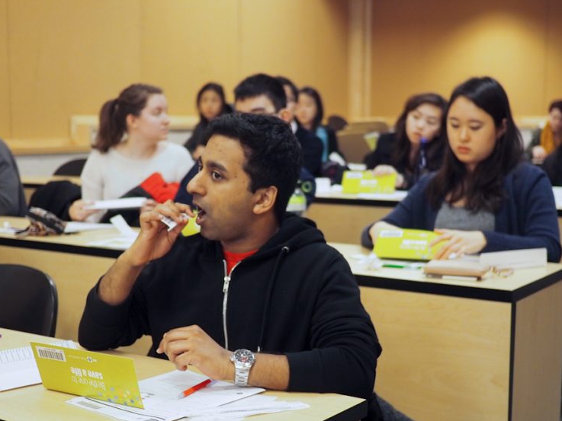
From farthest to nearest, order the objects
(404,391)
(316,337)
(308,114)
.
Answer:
(308,114) > (404,391) > (316,337)

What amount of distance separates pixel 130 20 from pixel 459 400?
6135 mm

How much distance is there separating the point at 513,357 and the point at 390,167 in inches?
114

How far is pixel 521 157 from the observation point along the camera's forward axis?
307 centimetres

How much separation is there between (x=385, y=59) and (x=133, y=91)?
7890 millimetres

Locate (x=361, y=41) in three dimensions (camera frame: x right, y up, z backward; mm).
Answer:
(1095, 2297, -11457)

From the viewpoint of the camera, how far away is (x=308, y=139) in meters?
5.30

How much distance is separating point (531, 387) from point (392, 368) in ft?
1.39

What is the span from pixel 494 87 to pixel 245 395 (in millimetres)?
1840

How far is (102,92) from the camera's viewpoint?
24.9 ft

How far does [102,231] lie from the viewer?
358 cm

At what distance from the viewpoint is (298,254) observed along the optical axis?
1.82 m

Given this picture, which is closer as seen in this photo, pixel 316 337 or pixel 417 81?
pixel 316 337

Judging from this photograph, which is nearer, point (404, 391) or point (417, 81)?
point (404, 391)

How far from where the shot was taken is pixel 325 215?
4.72 metres

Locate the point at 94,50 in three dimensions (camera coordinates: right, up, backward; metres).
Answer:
(-1.67, 1.44, -7.51)

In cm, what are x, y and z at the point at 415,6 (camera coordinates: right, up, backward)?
(179, 272, -1127)

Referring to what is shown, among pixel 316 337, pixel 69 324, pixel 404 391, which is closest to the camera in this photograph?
pixel 316 337

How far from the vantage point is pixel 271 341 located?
1796 mm

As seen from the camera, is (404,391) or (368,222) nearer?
(404,391)

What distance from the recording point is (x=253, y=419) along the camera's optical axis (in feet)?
4.70

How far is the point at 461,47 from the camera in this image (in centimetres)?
1104

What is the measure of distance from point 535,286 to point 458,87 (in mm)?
835
